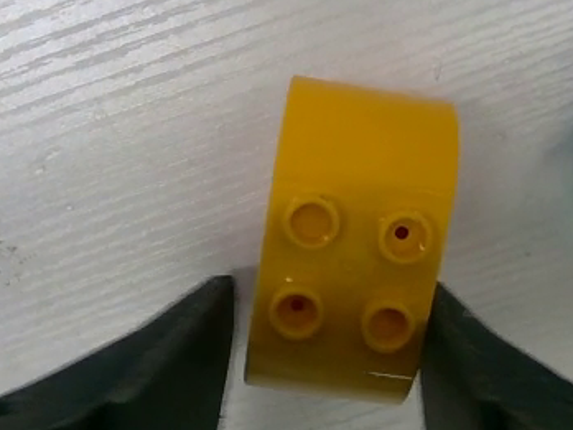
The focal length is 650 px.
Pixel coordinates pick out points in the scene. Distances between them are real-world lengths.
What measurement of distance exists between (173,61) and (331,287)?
6.2cm

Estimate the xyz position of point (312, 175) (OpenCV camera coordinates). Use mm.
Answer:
(5, -7, 115)

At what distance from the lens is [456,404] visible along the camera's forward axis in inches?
3.16

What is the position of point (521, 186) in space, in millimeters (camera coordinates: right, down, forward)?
(54, -6, 144)

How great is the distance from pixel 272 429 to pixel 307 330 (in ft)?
0.166

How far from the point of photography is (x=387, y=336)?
4.76 inches

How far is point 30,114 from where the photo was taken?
0.480 ft

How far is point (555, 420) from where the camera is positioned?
0.224 feet

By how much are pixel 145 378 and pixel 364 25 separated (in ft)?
0.291

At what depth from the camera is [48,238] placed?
5.97 inches

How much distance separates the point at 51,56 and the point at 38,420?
0.095m

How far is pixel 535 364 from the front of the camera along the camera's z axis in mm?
91

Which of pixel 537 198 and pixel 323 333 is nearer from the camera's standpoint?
pixel 323 333

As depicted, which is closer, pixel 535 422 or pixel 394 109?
pixel 535 422

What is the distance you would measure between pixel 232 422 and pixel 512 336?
71 mm

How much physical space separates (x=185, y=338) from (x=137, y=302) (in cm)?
5.1

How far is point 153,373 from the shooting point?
9.1cm

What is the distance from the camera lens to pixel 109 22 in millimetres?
142

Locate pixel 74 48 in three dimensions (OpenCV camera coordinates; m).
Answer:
(-0.045, -0.036, 0.143)

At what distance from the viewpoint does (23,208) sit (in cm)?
15.1

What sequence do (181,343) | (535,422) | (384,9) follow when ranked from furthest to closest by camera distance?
(384,9)
(181,343)
(535,422)

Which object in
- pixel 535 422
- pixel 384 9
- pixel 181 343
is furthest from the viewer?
pixel 384 9
